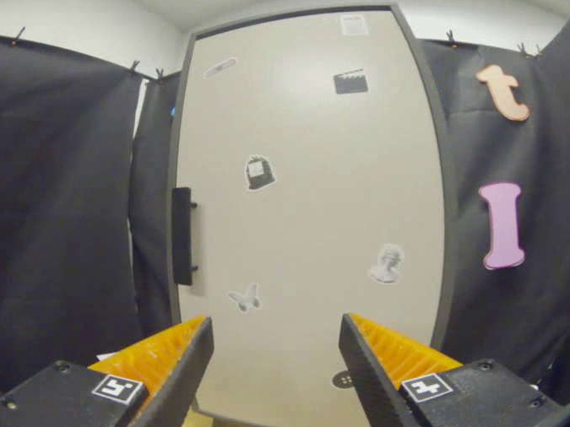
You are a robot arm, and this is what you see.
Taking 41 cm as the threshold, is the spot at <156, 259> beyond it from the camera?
yes

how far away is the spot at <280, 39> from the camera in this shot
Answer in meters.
0.363 m

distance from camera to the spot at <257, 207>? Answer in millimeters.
351 mm

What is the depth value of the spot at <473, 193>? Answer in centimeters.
74.2 cm

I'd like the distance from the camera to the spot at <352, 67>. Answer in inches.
12.8 in

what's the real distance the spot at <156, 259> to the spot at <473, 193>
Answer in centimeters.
119.9 cm

